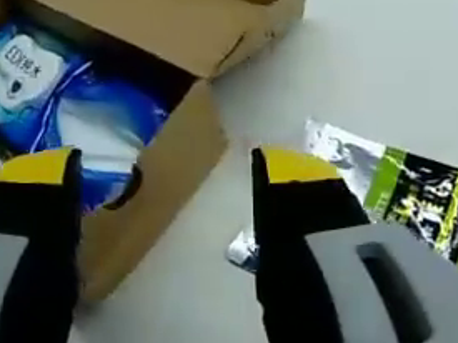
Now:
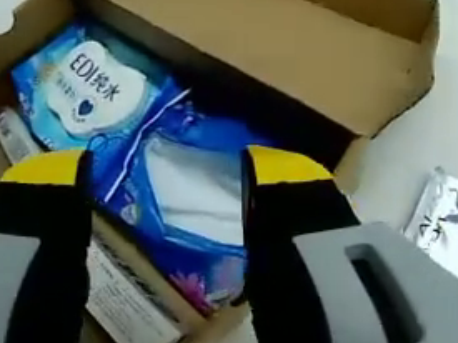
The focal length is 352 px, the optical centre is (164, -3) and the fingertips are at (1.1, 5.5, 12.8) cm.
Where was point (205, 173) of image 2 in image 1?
[105, 126]
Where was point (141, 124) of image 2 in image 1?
[53, 91]
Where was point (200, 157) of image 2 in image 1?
[98, 111]
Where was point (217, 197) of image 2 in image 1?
[114, 144]
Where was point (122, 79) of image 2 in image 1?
[43, 61]
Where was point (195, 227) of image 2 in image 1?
[95, 166]
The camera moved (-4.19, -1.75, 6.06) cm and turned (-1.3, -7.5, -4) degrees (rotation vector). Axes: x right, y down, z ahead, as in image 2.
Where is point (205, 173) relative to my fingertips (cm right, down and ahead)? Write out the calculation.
Same point in image 1: (105, 126)
Lens distortion: too large to triangulate
Estimated depth ≈ 18.2 cm
Right of the camera ≈ 2.3 cm
Down from the camera ≈ 10.1 cm
Offset = (right, down, depth) − fingertips = (2.3, 10.1, 18.2) − (1.1, 5.5, 12.8) = (1.2, 4.6, 5.4) cm
Between the fingers? no
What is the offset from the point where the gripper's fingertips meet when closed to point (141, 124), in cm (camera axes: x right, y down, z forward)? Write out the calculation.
Same point in image 1: (53, 91)
Lens distortion: small
Without the rotation = (53, 91) rotated by (1.3, 7.5, 4) degrees = (97, 74)
Disparity in y = 74 − 124 = -50 px
Pixels from centre = 74 − (-3) = 77 px
Depth = (focal length × move down − pixels from centre × move ahead) / disparity = (352 × (-1.75) − 77 × 6.06) / (-50) = (-616 − 466.62) / (-50) = -1082.62 / (-50) = 21.7 cm
Right of the camera ≈ -1.5 cm
Down from the camera ≈ 8.2 cm
Offset = (right, down, depth) − fingertips = (-1.5, 8.2, 21.7) − (1.1, 5.5, 12.8) = (-2.6, 2.7, 8.9) cm
Between the fingers? no
